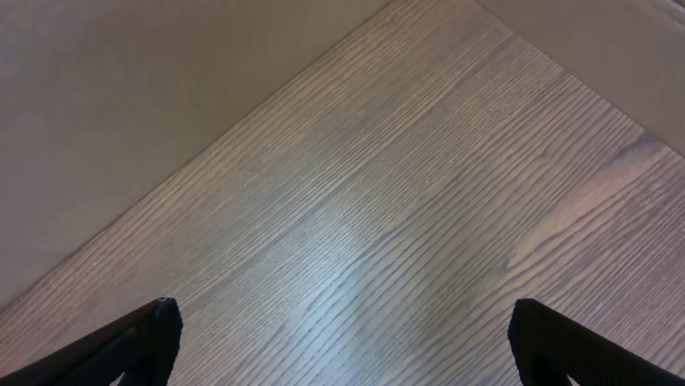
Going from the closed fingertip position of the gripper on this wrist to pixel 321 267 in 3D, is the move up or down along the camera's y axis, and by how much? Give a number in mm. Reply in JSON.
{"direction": "down", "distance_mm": 59}

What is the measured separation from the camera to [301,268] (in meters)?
0.431

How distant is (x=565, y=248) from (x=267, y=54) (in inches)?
16.98

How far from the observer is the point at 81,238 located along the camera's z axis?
45.4 centimetres

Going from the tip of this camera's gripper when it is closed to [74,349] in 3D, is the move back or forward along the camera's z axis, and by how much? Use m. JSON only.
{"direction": "back", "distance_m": 0.030}

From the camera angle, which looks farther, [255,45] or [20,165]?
[255,45]

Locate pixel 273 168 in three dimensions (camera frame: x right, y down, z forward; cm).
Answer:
(-8.9, -3.1, 47.1)

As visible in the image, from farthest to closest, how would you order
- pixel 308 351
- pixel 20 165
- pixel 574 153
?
pixel 574 153 → pixel 308 351 → pixel 20 165

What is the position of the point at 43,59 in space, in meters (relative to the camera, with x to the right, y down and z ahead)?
(-0.232, -0.103, 0.270)

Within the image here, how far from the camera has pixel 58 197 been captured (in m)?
0.379

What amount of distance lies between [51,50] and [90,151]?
12.0 centimetres

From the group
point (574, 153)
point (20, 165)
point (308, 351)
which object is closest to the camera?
point (20, 165)

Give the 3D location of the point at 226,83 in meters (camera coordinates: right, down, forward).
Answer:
(-0.138, -0.132, 0.421)

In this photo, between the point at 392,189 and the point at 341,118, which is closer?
the point at 392,189

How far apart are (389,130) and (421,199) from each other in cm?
10.5

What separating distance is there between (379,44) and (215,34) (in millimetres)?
246

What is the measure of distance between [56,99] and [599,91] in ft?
2.014

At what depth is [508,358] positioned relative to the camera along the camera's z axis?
1.250 feet

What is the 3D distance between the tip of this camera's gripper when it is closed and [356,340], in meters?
0.337

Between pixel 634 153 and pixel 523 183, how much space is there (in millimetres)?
143

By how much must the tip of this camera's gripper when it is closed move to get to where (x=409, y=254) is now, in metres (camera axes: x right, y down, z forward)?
(0.085, 0.042, 0.328)

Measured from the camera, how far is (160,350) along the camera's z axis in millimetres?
86

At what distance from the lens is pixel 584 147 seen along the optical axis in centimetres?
43.9

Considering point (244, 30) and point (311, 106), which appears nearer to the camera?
point (244, 30)

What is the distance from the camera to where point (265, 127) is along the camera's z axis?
1.604 ft

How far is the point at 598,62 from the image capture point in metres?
0.433

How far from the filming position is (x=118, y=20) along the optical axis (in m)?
0.286
